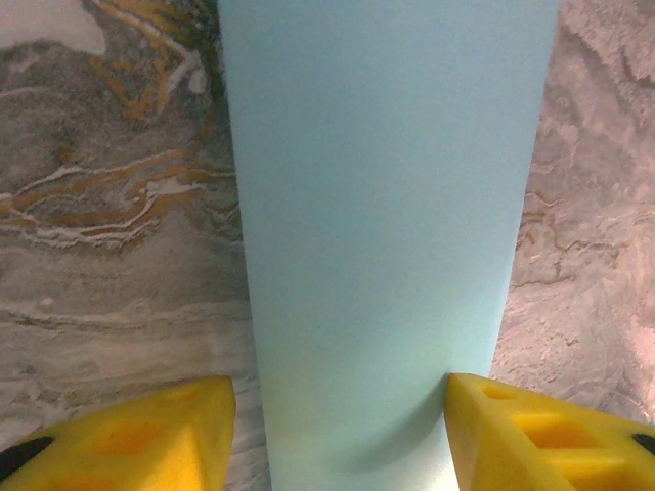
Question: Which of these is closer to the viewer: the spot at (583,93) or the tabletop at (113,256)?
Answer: the tabletop at (113,256)

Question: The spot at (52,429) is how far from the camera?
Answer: 0.067 m

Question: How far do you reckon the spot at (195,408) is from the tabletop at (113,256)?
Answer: 0.035 m

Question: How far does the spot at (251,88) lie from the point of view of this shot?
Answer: 0.067 m

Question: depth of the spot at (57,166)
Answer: 0.072 m

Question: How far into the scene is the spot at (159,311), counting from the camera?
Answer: 0.089 m

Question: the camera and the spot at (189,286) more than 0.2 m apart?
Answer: no

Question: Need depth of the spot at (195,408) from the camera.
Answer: 0.074 m

